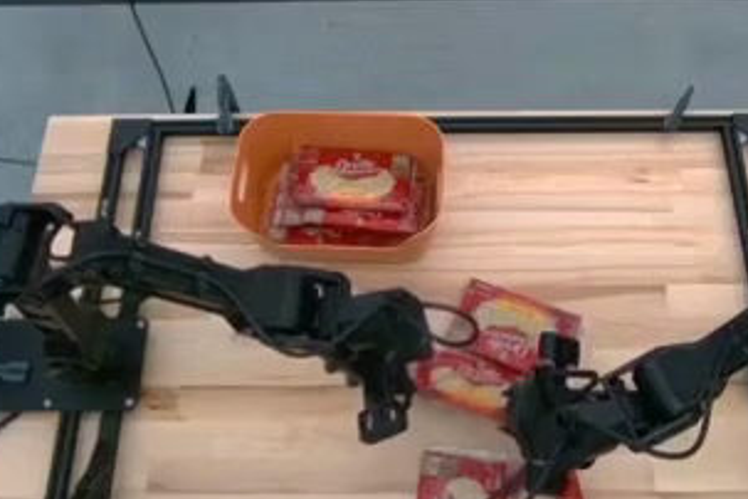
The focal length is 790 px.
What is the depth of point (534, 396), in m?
0.839
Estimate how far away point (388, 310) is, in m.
0.771
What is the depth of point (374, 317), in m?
0.773
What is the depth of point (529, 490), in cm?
86.2
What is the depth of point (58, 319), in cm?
80.5
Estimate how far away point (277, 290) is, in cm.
75.9
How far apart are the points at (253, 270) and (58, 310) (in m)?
0.219
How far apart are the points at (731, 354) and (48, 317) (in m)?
0.668
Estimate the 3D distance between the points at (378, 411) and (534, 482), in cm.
18.8
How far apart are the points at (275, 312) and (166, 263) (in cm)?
11.0
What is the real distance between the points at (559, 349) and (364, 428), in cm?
23.6
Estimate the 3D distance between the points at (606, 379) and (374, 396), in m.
0.256
